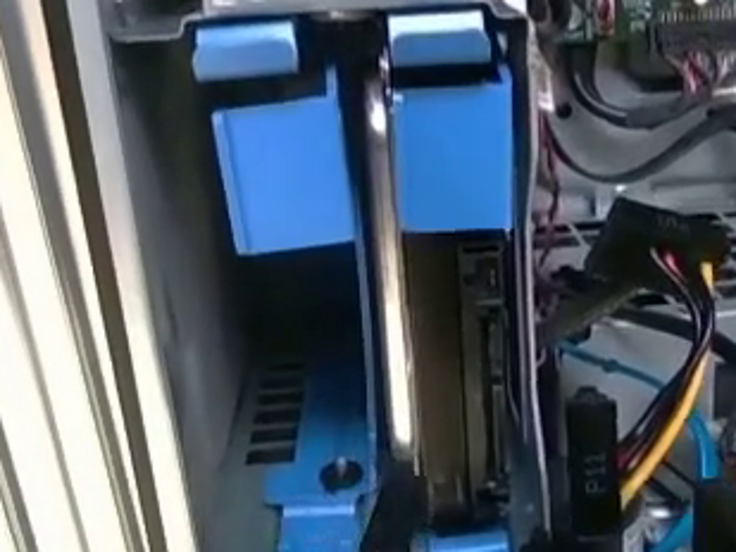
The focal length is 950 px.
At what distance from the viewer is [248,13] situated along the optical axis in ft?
0.52

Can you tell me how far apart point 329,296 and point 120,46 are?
179 millimetres

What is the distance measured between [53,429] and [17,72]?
132mm

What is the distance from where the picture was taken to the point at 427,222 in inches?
6.68

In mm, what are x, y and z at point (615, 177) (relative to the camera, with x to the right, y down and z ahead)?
(84, -34, 311)

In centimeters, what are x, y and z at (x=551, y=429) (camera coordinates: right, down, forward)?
(3.8, 3.2, 19.5)

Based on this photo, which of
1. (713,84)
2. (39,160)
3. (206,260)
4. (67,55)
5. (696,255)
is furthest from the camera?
(39,160)

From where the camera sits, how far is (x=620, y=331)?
24.1 cm

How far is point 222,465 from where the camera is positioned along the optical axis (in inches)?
9.25

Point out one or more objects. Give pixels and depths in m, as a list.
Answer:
- disk (451, 348): 0.184 m

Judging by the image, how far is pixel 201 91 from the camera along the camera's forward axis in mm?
162

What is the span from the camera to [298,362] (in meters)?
0.29

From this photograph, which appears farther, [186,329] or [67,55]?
[186,329]

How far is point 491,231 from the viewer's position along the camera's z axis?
17.5cm

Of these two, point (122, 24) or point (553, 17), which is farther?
point (553, 17)

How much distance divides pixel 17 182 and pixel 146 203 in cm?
18.8

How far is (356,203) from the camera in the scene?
0.564 ft
